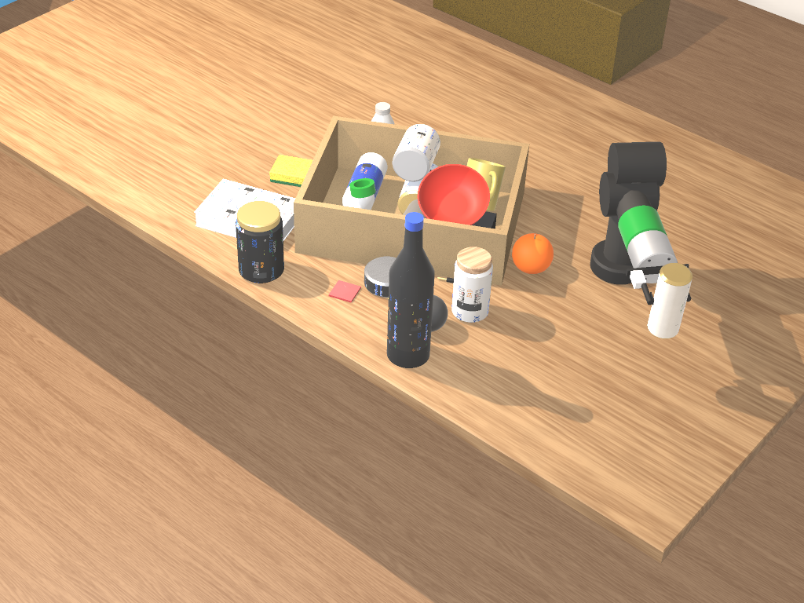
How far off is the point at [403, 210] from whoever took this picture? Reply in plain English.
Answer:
About 2.63 metres from the camera.
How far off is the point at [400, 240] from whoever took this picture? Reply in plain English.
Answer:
About 2.49 metres from the camera.
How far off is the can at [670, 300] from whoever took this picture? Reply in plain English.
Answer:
About 2.18 metres from the camera.
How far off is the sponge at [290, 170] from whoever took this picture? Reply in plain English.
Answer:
About 2.72 metres from the camera.
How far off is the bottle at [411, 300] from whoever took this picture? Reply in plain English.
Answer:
About 2.23 metres from the camera.
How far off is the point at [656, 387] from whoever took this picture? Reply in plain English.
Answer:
About 2.32 metres from the camera.
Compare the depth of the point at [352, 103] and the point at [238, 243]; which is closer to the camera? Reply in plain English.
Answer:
The point at [238, 243] is closer.
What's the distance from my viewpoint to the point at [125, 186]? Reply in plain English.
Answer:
The depth is 2.71 metres.
